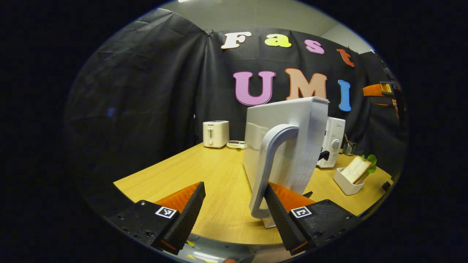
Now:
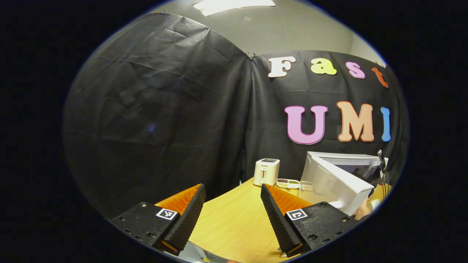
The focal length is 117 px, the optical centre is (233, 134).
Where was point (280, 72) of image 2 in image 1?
[233, 44]
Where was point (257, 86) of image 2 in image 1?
[209, 57]
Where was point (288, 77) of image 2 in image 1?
[240, 48]
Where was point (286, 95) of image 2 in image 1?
[235, 62]
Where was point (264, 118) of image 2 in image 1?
[212, 85]
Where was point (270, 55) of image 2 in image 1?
[227, 31]
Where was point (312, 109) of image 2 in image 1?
[260, 73]
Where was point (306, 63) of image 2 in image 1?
[261, 37]
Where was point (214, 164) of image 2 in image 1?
[163, 129]
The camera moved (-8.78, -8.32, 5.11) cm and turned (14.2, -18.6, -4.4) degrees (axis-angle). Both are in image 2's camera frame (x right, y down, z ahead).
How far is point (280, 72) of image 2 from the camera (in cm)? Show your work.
Match in image 1: (233, 44)
Lens distortion: too large to triangulate
Estimated depth ≈ 85.0 cm
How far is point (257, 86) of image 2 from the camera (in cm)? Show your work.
Match in image 1: (209, 57)
Lens distortion: too large to triangulate
Estimated depth ≈ 97.7 cm
